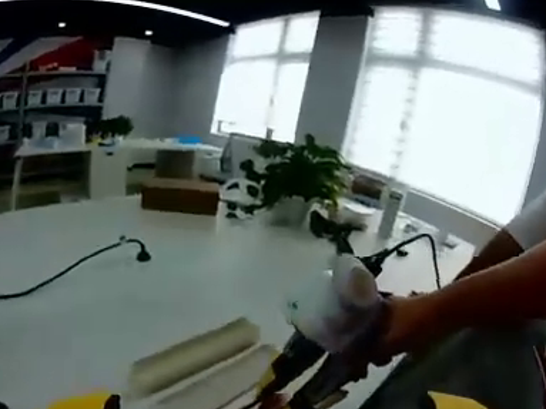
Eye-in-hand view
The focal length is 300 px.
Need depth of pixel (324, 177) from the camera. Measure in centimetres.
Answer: Approx. 118.3 cm.
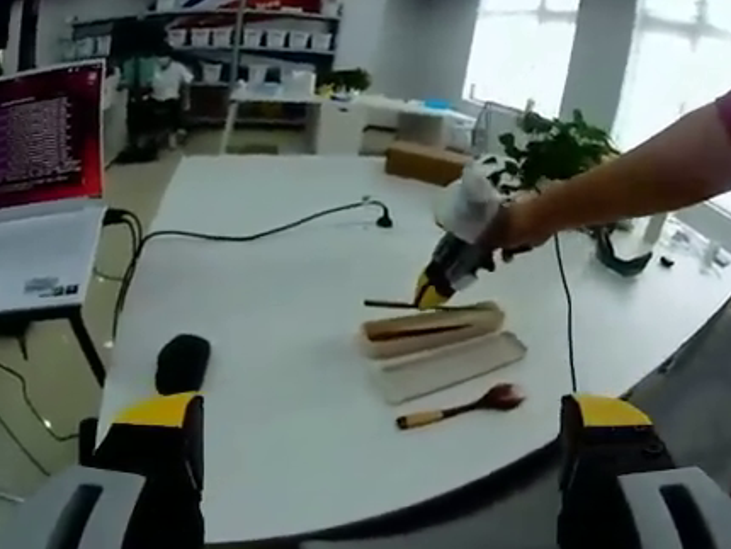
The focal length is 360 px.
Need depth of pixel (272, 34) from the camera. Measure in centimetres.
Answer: Approx. 449.5 cm.
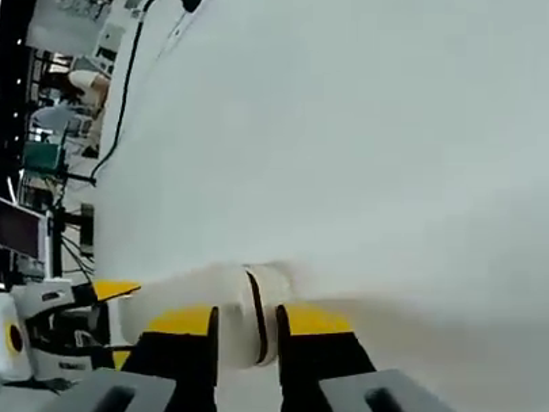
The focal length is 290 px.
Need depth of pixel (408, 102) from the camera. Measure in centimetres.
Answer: Approx. 11.1 cm.
